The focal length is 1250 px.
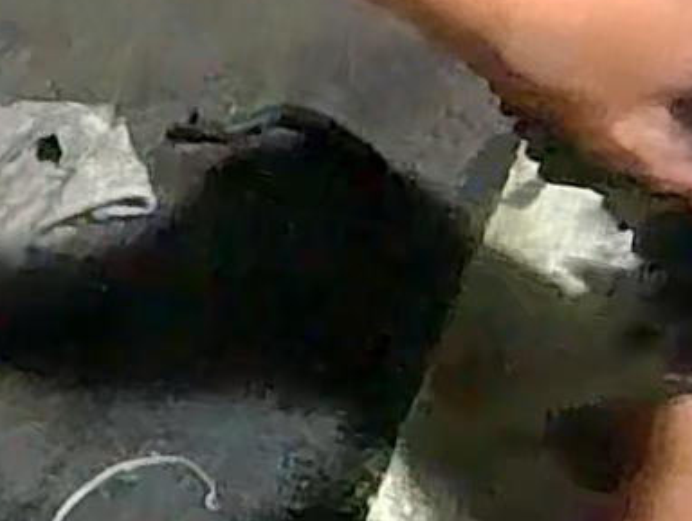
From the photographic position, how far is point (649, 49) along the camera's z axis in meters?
0.325

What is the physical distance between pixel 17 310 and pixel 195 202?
12.2 cm

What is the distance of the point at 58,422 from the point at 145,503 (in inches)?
2.91

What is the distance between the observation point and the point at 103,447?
640 millimetres

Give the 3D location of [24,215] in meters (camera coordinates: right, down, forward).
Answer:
(-0.179, -0.025, 0.706)

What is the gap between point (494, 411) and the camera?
0.639m

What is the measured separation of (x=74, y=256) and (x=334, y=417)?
193 mm

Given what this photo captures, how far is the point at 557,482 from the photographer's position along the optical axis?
1.989 feet

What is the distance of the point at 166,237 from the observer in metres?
0.740

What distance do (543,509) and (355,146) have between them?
27.1 centimetres

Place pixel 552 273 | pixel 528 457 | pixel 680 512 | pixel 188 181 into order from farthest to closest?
1. pixel 188 181
2. pixel 552 273
3. pixel 528 457
4. pixel 680 512

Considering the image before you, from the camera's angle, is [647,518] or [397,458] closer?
[647,518]

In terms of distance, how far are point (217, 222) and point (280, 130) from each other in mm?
77

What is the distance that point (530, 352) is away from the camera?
2.176 ft

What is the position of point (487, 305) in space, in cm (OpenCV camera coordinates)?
(7.8, 2.5, 68.6)

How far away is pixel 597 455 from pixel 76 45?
0.455 m

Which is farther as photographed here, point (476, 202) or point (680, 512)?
point (476, 202)

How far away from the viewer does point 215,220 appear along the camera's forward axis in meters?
0.744

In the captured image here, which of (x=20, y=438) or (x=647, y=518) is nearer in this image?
(x=647, y=518)

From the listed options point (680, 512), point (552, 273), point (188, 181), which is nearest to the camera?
point (680, 512)

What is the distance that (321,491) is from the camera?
615 mm

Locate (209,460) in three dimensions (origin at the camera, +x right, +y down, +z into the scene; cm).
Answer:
(-6.8, 10.1, 63.0)

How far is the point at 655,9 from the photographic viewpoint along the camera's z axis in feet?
1.060
